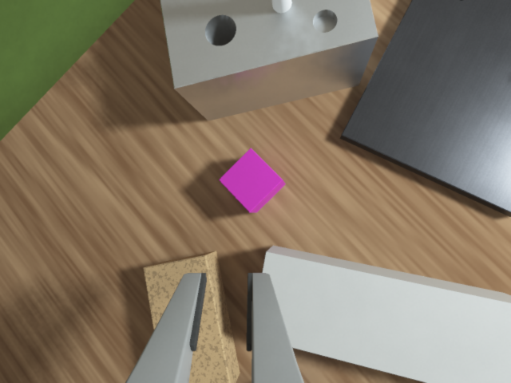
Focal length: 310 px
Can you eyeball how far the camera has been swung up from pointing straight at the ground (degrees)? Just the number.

10

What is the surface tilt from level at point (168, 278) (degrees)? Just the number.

0

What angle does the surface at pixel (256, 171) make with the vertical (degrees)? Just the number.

90

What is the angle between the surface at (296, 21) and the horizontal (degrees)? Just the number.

0

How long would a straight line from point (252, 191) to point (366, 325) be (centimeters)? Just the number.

10

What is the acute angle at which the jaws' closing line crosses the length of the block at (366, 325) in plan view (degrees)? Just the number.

10

